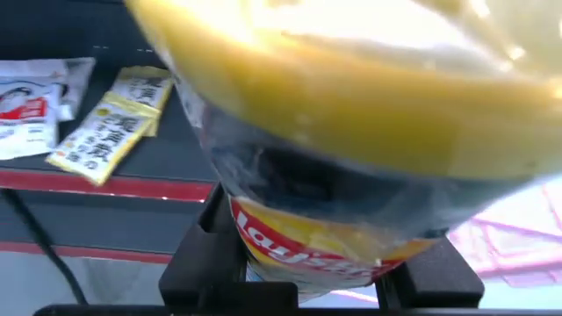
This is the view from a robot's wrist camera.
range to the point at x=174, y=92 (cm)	67.9
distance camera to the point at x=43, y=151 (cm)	56.8
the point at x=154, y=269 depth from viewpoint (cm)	92.7
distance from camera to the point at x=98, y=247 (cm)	87.2
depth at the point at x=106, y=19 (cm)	60.9
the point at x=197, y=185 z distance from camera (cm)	57.6
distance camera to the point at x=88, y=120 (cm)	59.9
